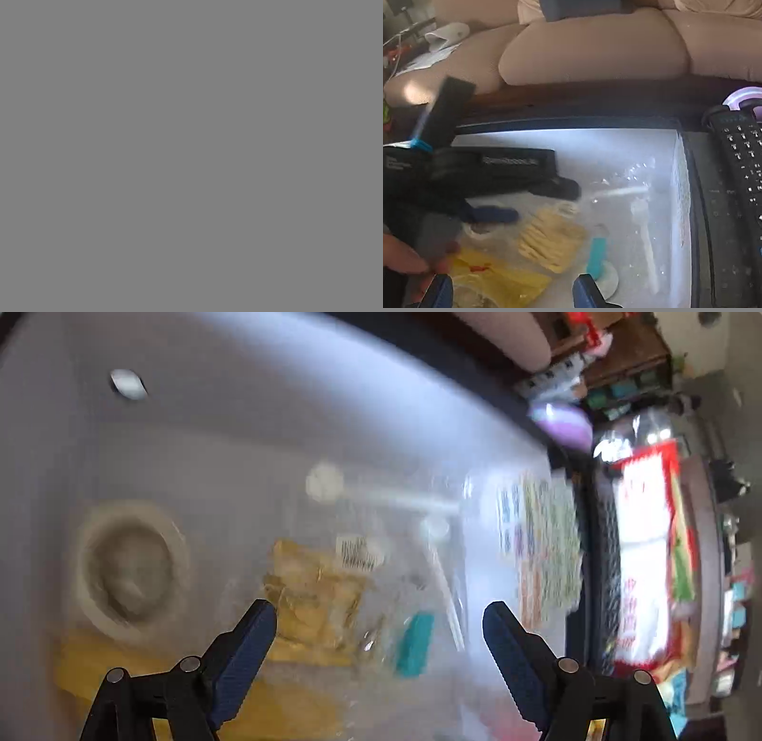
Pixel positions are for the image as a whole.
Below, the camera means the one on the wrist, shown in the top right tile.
From the camera, how far is the white tray at (672, 158) in millimeters? Return JSON.
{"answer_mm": 313}
depth of the point at (512, 235)
Report lengths in millimeters. Return JSON.
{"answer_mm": 312}
Distance between the beige sofa at (591, 37) and the white tray at (672, 158) please
Report lengths in millimeters. Return JSON.
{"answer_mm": 710}
Depth reading at the beige sofa at (591, 37) in millimeters? Return JSON.
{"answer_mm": 897}
